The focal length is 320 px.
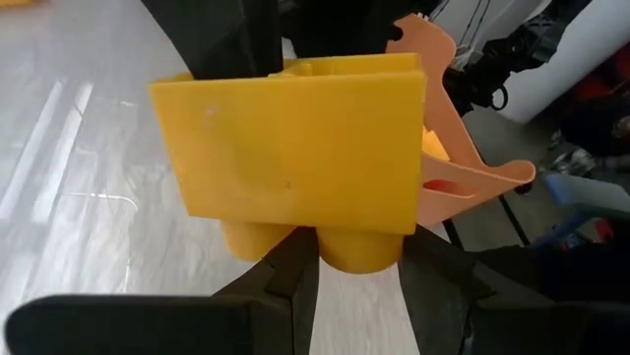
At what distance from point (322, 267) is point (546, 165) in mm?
2356

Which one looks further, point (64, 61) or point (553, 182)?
point (553, 182)

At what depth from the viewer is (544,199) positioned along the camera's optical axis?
2.25m

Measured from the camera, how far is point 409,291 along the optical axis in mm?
88

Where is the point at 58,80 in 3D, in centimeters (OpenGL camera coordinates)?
(-23.2, 8.9, -28.2)

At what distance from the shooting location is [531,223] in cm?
199.5

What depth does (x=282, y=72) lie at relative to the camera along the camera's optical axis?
0.08 meters

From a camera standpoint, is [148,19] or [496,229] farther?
[496,229]

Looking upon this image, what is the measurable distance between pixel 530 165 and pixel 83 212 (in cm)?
38.4

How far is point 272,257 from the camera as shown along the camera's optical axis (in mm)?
76

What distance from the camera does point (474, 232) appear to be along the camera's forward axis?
173.5cm

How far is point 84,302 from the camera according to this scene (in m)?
0.04

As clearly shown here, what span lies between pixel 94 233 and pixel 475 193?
0.31 meters

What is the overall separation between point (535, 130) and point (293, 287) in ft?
11.74

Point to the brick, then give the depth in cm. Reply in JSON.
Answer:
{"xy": [294, 148], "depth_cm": 6.9}

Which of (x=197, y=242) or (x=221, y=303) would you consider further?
(x=197, y=242)

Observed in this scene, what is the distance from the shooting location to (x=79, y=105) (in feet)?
0.91

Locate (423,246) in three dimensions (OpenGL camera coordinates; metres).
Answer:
(0.028, -0.017, -0.083)
